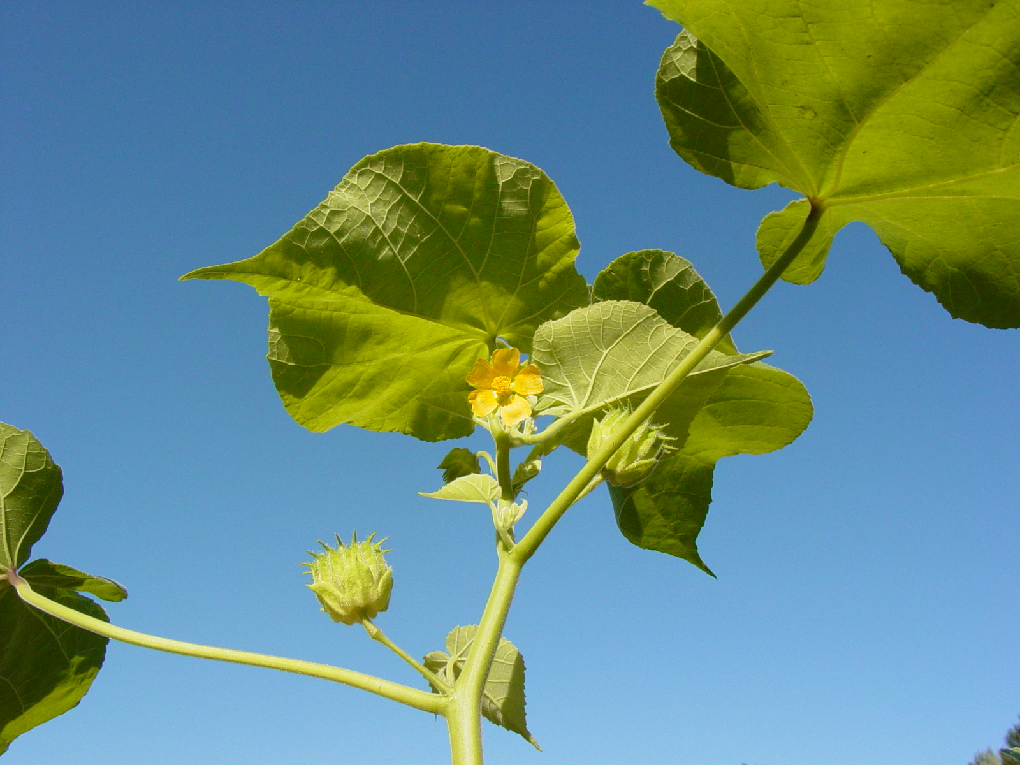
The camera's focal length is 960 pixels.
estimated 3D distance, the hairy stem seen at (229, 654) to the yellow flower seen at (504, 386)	0.101m
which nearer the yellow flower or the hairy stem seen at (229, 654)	the hairy stem
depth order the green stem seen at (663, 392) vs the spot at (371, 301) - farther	the spot at (371, 301)
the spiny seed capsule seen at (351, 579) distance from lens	0.244m
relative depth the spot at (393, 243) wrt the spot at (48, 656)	-0.081m
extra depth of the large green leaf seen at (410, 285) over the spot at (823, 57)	0.050m
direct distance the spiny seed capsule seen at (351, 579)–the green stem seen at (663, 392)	0.092m
